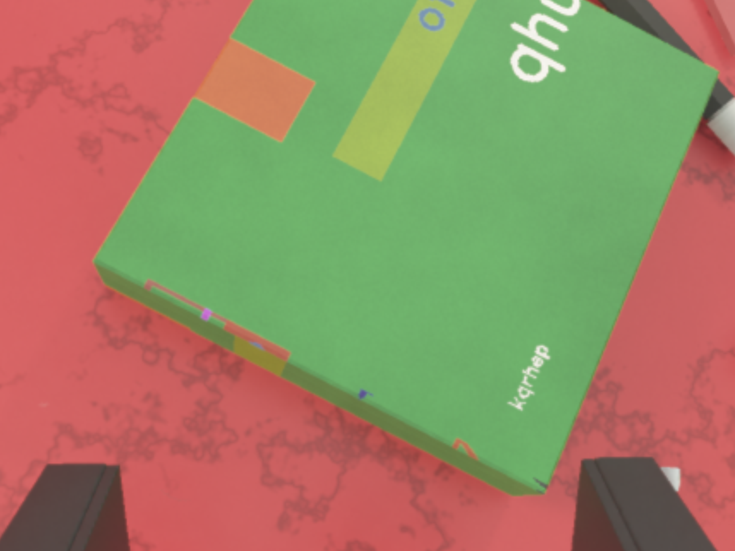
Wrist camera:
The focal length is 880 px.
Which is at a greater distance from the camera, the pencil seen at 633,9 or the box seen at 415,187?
The pencil

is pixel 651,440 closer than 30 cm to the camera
Yes

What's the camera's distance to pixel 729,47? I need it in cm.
26 cm

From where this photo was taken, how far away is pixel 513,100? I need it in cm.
21 cm

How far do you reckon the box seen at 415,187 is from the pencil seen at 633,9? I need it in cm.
9 cm

